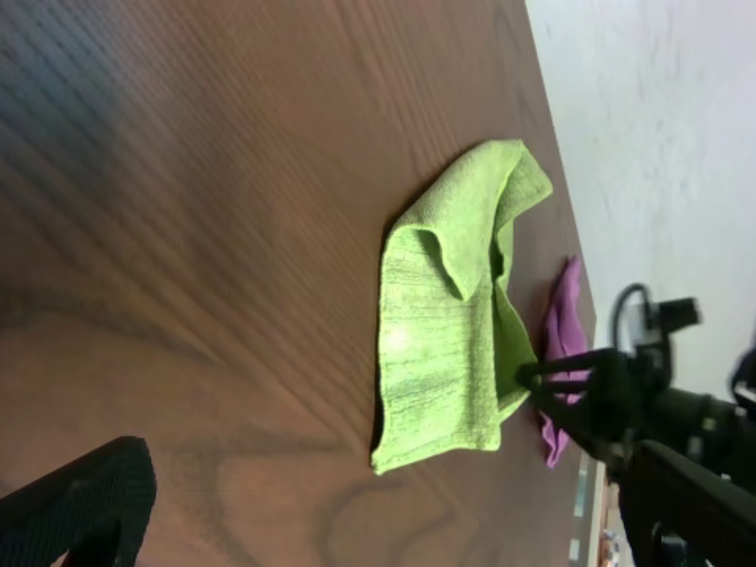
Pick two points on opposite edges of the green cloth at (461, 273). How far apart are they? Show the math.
Actual size ≈ 23.0 cm
Opposite edges: (445, 451), (473, 149)
Size in pixels = √((473 - 445)² + (451 - 149)²) = 303 px
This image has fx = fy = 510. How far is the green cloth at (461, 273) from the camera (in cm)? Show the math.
Depth = focal length · actual size / size in pixels = 510 · 23.0 / 303 = 38.7 cm
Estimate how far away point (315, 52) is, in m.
0.25
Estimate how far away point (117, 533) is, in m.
0.09
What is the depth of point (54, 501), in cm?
6.9
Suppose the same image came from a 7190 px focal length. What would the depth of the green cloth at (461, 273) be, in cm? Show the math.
Depth = focal length · actual size / size in pixels = 7190 · 23.0 / 303 = 545.8 cm
